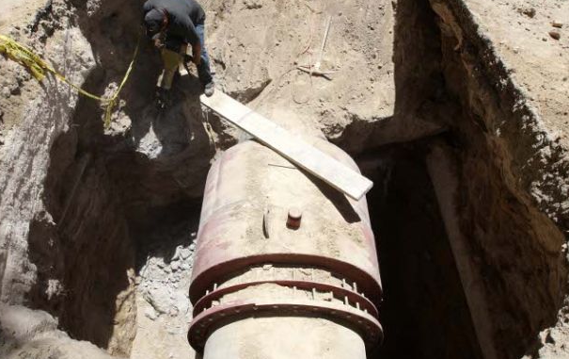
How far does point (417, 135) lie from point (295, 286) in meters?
3.09

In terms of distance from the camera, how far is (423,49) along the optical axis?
18.2 feet

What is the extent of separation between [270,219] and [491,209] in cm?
221

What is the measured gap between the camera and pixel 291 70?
575 centimetres

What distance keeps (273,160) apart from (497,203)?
198 centimetres

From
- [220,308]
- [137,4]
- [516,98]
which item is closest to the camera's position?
[220,308]

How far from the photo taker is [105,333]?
5352 mm

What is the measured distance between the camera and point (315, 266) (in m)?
3.41

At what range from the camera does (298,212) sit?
139 inches

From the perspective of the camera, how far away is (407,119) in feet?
18.5

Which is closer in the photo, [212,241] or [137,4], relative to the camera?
[212,241]

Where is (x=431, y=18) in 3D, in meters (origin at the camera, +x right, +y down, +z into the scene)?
(1.55, -1.70, 5.56)

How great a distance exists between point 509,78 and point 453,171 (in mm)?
1645

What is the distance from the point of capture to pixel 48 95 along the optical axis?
4.08 metres

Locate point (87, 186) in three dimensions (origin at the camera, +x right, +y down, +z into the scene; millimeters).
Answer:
(-1914, 64, 5069)

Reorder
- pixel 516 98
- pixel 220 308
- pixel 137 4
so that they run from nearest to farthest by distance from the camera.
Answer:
pixel 220 308, pixel 516 98, pixel 137 4

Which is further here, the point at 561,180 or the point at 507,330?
the point at 507,330

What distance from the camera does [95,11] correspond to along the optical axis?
4.82 metres

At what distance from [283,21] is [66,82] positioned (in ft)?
8.52

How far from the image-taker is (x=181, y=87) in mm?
5646

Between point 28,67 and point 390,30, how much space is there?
142 inches

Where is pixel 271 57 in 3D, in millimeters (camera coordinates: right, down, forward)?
(-146, -1346, 5800)

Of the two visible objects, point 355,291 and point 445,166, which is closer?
point 355,291
